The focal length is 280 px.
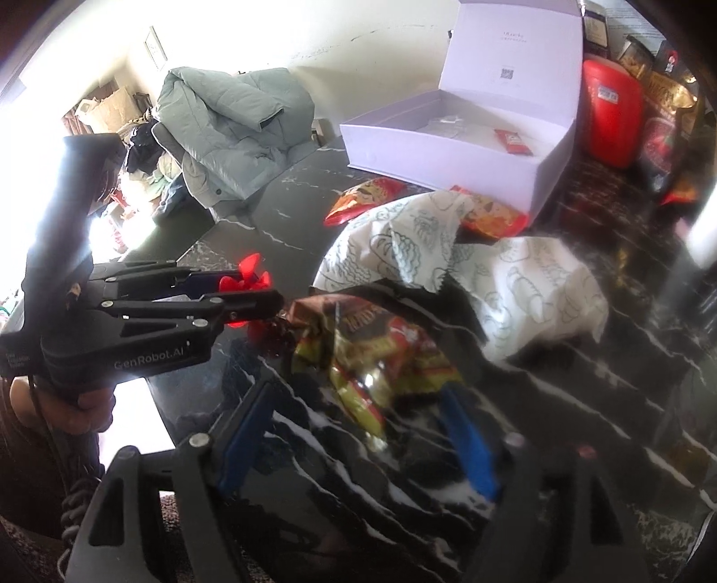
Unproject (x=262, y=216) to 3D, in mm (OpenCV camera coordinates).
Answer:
(-107, -106, 288)

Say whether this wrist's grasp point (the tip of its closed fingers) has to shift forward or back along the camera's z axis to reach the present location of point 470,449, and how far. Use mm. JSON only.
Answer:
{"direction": "back", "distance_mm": 48}

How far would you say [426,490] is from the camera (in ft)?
0.36

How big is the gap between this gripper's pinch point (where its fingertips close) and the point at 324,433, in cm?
3.8

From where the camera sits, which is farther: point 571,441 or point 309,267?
point 309,267

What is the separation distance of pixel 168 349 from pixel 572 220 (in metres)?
0.30

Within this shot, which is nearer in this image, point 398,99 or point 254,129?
point 398,99

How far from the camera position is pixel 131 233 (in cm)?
159.8

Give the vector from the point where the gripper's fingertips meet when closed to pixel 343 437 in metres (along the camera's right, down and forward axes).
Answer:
(-0.008, 0.031, 0.007)

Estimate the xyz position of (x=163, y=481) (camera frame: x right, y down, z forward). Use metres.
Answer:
(-0.061, 0.055, 0.059)

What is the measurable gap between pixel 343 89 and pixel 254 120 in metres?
0.29

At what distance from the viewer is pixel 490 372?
0.449 feet

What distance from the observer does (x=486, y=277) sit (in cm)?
13.4

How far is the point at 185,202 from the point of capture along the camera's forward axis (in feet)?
2.64

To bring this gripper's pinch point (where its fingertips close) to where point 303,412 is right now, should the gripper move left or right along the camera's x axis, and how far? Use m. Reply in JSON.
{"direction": "left", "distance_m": 0.032}

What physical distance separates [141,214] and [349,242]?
7.346ft

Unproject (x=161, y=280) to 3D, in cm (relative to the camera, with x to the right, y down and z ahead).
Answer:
(-12.8, -2.0, 14.7)

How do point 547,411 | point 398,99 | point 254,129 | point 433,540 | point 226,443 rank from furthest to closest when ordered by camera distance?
point 254,129, point 398,99, point 547,411, point 433,540, point 226,443

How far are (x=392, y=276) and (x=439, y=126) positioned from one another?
0.32 m

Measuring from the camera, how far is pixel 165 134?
52.3cm

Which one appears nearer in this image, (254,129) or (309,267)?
(309,267)

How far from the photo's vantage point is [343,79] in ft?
2.03

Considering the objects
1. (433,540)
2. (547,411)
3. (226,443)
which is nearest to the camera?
(226,443)

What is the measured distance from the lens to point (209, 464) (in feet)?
0.21

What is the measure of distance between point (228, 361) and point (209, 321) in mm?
74

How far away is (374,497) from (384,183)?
0.23 metres

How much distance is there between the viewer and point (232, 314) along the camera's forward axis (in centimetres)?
14.1
